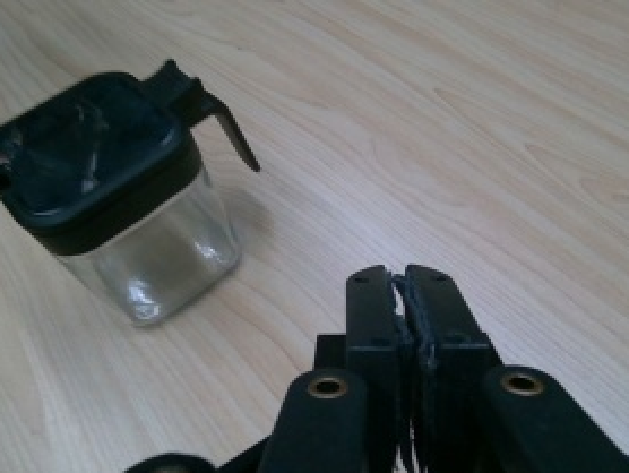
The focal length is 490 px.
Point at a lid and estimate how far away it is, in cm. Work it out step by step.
Location: (93, 157)
Opposite edges: (6, 204), (217, 101)
Span in the image = √((217 - 6)² + (204 - 101)²) = 235 px
True span ≈ 9.6 cm
Depth = focal length · true span / span in the image = 490 · 9.6 / 235 = 20.0 cm
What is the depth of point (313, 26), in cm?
38.7
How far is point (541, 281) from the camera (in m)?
0.246
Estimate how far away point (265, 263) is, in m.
0.267
